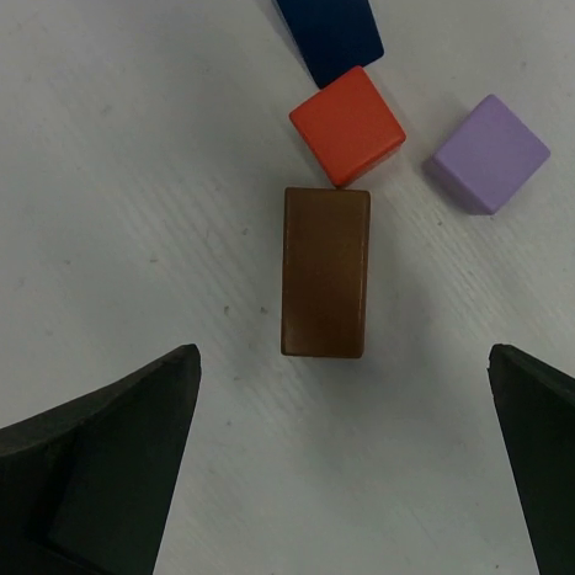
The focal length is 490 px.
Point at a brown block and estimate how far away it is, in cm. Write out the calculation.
Position in the image: (326, 221)
Opposite edges: (322, 356), (327, 189)
Size in pixels = sqrt((327 - 322)^2 + (356 - 189)^2) = 167 px
Real size: about 5.7 cm
Distance from the camera = focal length * real size / size in pixels = 490 * 5.7 / 167 = 16.7 cm
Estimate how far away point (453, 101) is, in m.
0.181
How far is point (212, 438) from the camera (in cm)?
20.5
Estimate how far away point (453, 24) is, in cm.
17.7
